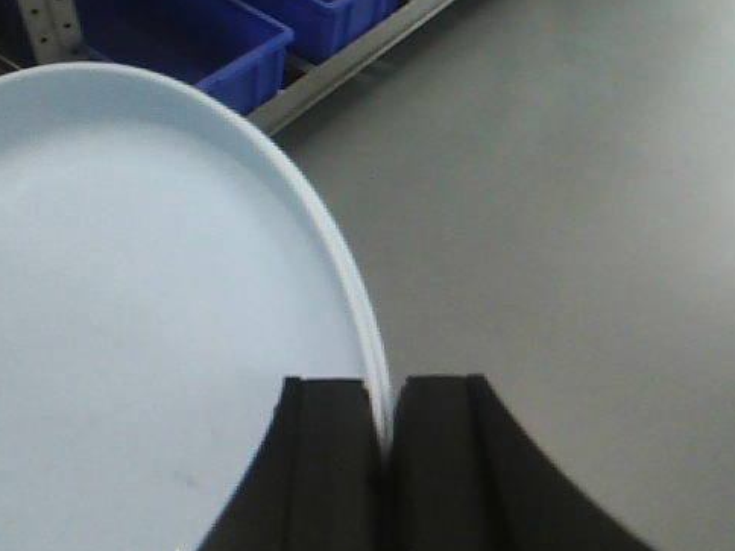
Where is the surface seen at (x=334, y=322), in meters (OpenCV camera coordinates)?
(-0.006, 0.009, 0.149)

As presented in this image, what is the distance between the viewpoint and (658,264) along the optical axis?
1625 millimetres

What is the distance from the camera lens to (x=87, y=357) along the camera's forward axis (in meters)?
0.17

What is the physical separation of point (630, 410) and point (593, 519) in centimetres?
138.0

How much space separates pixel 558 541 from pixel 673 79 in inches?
88.19

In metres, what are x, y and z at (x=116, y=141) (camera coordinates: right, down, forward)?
(-0.058, -0.031, 0.174)

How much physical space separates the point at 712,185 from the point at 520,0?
3.606 feet

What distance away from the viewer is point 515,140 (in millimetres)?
1908

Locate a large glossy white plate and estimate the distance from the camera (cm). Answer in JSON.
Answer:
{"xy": [91, 343], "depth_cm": 17.1}

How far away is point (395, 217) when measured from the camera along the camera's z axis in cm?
166.9

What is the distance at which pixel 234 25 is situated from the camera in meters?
1.48

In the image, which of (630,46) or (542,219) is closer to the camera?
(542,219)

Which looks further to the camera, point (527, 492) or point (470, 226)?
point (470, 226)

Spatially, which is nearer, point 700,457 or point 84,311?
point 84,311

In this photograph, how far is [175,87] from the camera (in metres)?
0.17

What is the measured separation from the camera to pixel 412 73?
81.00 inches

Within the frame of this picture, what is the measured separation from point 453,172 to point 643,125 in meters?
0.56

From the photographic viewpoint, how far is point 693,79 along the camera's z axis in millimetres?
2071
